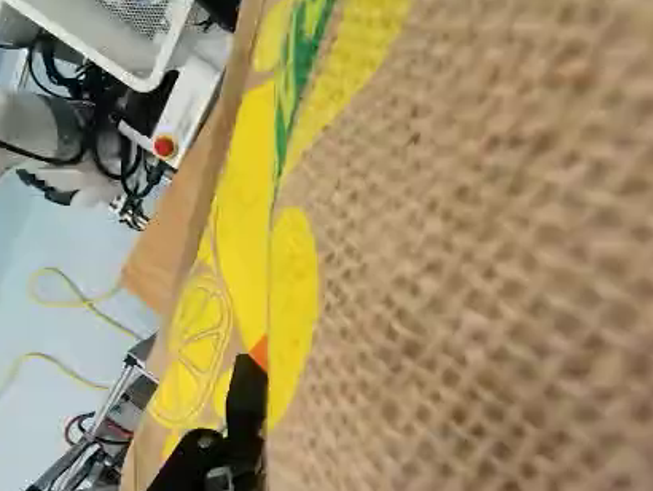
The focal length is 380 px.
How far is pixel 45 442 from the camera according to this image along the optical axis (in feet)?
4.749

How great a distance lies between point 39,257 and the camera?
126.8 centimetres

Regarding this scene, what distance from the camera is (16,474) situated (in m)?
1.508

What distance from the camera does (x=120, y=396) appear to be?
76.7 cm

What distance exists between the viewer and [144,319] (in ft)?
4.168

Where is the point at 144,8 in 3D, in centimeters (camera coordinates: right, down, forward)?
(-23.7, -30.5, 49.8)

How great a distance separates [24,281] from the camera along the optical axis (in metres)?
1.294

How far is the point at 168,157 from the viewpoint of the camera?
64.4 cm

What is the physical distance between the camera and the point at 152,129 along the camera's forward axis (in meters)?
0.643

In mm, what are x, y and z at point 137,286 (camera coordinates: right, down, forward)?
(-257, 55, 493)

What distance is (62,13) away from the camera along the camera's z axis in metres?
0.432

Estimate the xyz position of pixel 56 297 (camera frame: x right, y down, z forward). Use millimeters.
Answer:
(-988, 188, 1293)

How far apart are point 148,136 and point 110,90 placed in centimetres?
14.5

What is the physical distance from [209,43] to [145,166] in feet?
0.839
